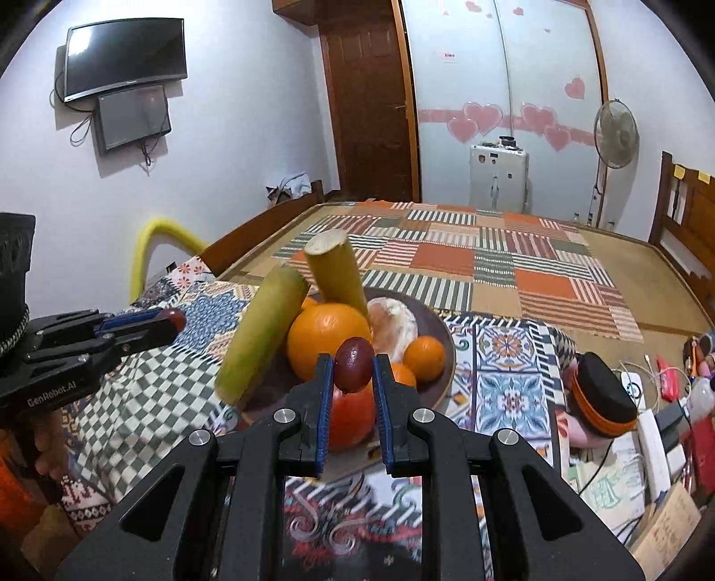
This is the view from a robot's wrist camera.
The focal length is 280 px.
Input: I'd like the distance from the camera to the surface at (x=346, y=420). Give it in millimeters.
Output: About 143 millimeters.
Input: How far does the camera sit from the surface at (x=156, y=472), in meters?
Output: About 0.047 meters.
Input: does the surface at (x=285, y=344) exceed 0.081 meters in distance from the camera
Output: Yes.
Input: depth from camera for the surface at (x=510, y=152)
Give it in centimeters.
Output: About 122.9 centimeters.
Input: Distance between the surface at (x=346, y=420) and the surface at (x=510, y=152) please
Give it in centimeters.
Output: About 168.4 centimeters.
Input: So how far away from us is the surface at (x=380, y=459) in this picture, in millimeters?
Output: About 168 millimeters.
